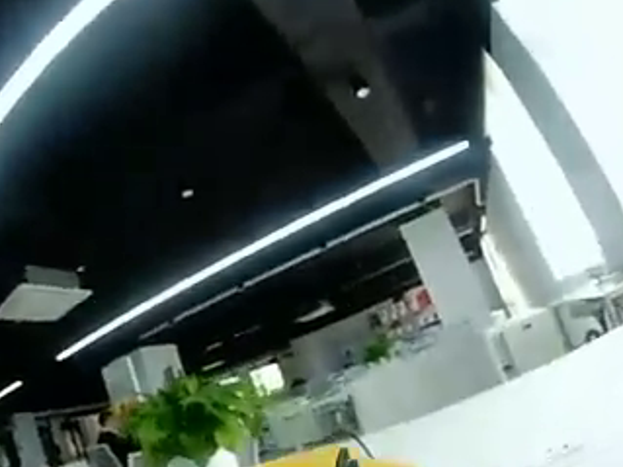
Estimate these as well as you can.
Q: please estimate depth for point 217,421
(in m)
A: The camera sees point 217,421 at a depth of 0.820 metres.
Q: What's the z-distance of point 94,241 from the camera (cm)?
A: The depth of point 94,241 is 346.8 centimetres.
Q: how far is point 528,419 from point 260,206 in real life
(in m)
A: In the real scene, point 260,206 and point 528,419 are separated by 3.610 metres, point to point.
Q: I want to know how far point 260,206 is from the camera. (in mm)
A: Seen from the camera, point 260,206 lies at a depth of 4017 millimetres.
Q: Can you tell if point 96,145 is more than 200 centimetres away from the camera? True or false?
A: true
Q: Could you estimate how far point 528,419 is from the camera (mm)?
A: From the viewpoint of this photo, point 528,419 is 550 millimetres away.
